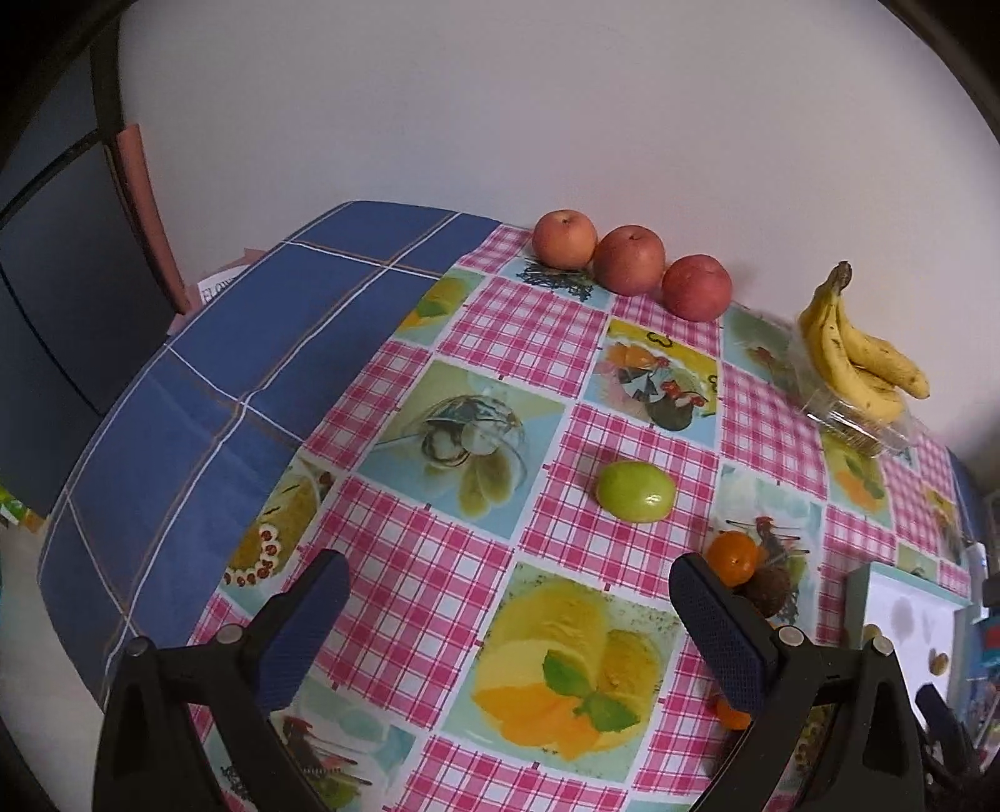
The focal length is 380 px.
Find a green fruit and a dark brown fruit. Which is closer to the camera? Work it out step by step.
Green fruit: at (633, 491), depth ≈ 21.8 cm
Dark brown fruit: at (769, 588), depth ≈ 19.0 cm
Compare the depths: 19.0 < 21.8
Answer: dark brown fruit
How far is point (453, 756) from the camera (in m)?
0.156
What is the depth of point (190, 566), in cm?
19.4
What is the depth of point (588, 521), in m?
0.240
